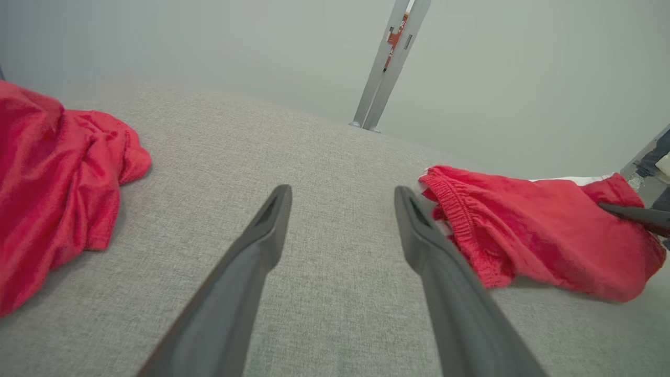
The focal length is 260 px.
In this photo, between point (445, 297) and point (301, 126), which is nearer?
point (445, 297)

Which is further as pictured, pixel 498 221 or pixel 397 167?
pixel 397 167

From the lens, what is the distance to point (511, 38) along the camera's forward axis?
2.087 ft

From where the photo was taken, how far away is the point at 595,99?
728 mm

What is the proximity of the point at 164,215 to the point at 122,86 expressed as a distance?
266 mm

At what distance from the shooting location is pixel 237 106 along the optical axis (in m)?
0.37

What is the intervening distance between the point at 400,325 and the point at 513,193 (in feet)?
0.72

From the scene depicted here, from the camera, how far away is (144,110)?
11.81 inches

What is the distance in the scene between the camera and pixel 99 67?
0.65m

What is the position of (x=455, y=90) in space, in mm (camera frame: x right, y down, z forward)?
(338, -253, 717)

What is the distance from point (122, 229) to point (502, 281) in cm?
31.2

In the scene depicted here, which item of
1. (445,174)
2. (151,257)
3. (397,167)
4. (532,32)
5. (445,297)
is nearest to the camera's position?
(445,297)

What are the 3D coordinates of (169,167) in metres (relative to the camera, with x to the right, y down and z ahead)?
(-0.153, -0.012, 0.236)

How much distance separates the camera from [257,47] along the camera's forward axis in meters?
0.65

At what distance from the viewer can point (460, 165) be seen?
43.1 centimetres

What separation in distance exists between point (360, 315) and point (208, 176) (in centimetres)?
17.9

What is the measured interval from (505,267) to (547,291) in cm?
6.5

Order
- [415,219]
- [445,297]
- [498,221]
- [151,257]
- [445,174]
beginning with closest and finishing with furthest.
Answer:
[445,297], [415,219], [151,257], [498,221], [445,174]

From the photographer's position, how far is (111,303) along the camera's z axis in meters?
0.14

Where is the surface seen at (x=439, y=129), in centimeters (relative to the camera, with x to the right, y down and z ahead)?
(32.3, -15.7, 79.2)

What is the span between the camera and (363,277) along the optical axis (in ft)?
0.66

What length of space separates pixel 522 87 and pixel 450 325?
0.87 metres

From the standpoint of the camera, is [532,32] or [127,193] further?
[532,32]
